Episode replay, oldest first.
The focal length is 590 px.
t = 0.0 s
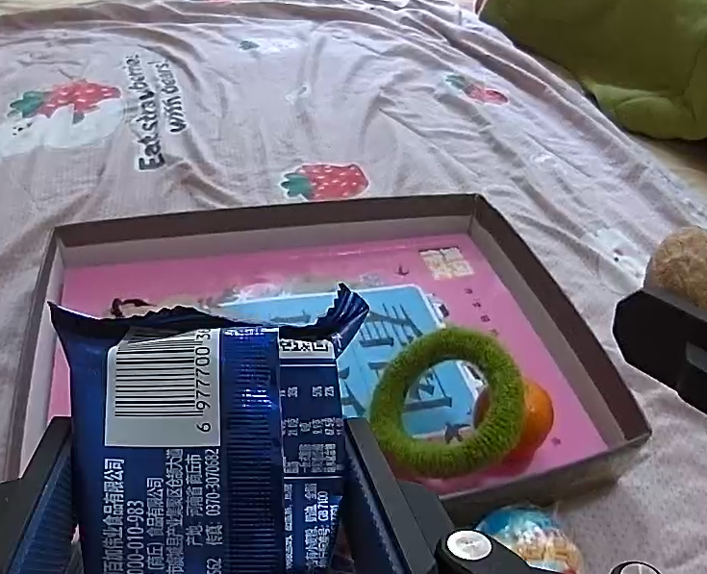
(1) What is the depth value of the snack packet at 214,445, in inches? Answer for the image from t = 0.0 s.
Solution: Seen from the camera, the snack packet at 214,445 lies at a depth of 4.0 in.
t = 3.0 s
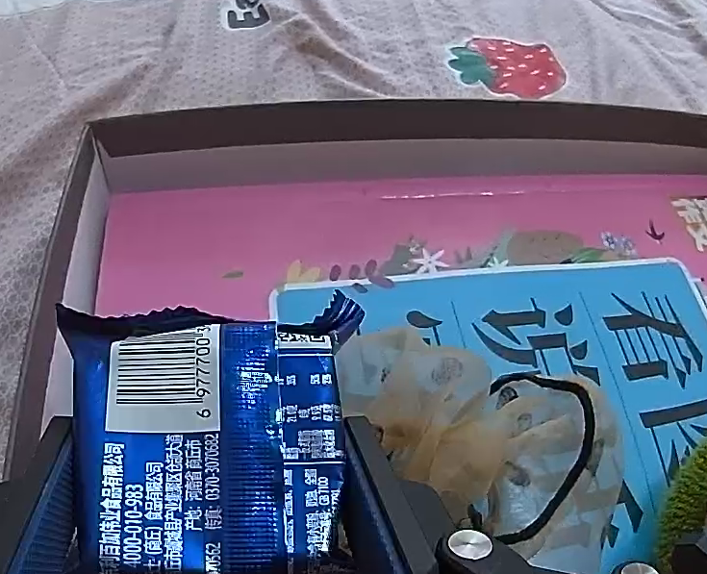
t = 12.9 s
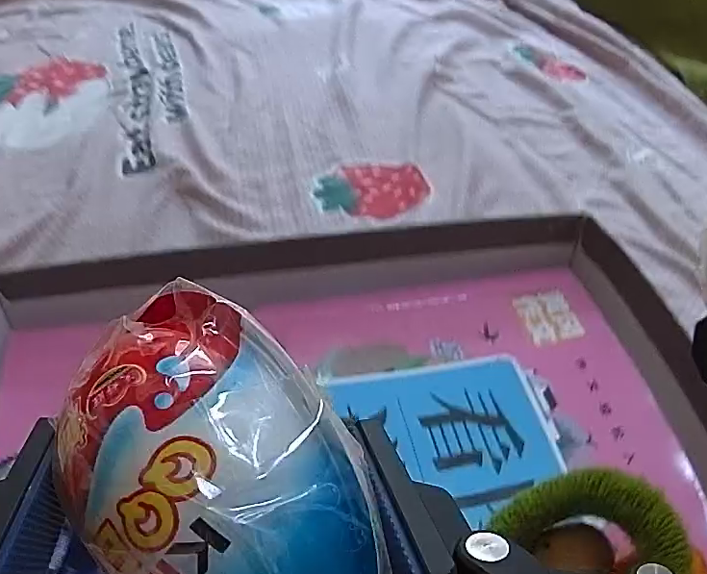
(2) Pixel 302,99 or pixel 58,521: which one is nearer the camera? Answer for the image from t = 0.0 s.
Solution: Of the two, pixel 302,99 and pixel 58,521, the one nearest the camera is pixel 58,521.
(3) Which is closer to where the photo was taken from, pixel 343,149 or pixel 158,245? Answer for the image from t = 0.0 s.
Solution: Comparing how far pixel 343,149 and pixel 158,245 are from the camera, the nearer is pixel 158,245.
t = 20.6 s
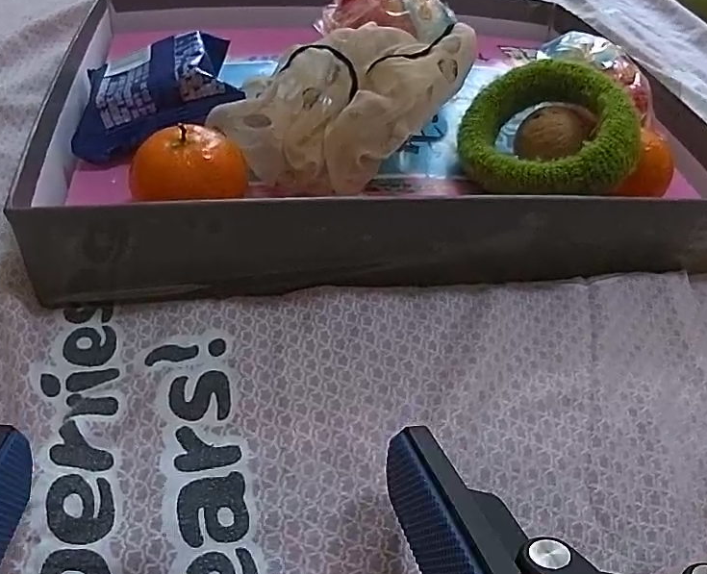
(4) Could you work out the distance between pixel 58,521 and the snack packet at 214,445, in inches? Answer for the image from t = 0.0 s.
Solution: The distance from pixel 58,521 to the snack packet at 214,445 is 1.2 in.
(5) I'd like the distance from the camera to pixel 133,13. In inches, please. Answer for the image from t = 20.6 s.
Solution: The distance between the lens and pixel 133,13 is 12.2 in.
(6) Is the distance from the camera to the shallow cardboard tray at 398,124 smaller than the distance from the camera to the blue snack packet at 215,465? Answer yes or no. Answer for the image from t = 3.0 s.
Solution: no
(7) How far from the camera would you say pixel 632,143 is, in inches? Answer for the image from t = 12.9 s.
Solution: Relative to the camera, pixel 632,143 sits at a depth of 16.6 in.
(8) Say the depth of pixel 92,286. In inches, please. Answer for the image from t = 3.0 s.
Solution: Pixel 92,286 has a depth from the camera of 7.1 in.
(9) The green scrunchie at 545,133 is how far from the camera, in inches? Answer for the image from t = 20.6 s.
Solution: Seen from the camera, the green scrunchie at 545,133 lies at a depth of 9.0 in.
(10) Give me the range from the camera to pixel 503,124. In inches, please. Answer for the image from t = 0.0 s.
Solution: The distance between the lens and pixel 503,124 is 23.0 in.
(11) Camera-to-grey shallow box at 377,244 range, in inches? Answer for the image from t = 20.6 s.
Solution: Judging by eye, the grey shallow box at 377,244 is 7.0 in from the camera.
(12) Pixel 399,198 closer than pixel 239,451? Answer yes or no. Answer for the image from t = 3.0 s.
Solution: no
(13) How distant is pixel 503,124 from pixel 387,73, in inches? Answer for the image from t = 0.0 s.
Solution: The direct distance between pixel 387,73 and pixel 503,124 works out to 5.9 in.
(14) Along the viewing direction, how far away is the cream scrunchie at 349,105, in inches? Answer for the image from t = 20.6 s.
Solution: The camera sees the cream scrunchie at 349,105 at a depth of 7.4 in.
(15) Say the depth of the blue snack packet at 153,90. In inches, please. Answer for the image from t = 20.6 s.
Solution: The depth of the blue snack packet at 153,90 is 8.1 in.
